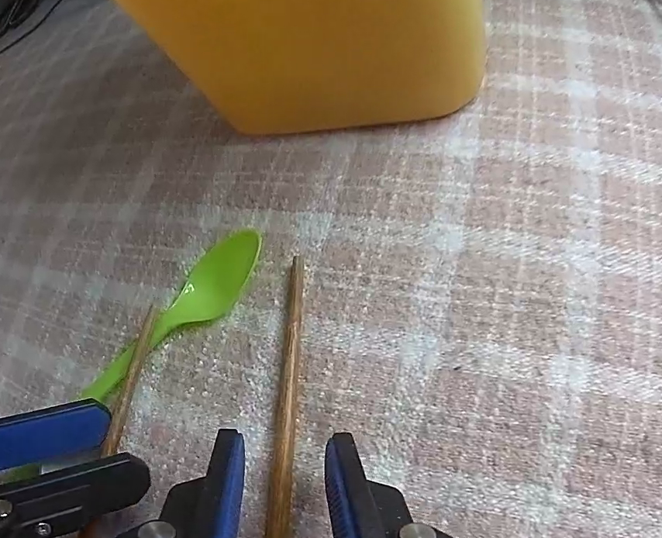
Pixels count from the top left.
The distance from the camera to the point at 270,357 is 6.3 inches.
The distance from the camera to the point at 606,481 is 4.3 inches.
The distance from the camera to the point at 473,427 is 5.1 inches.
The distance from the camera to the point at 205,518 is 3.1 inches.
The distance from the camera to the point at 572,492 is 4.4 inches.
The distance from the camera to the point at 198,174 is 8.2 inches.
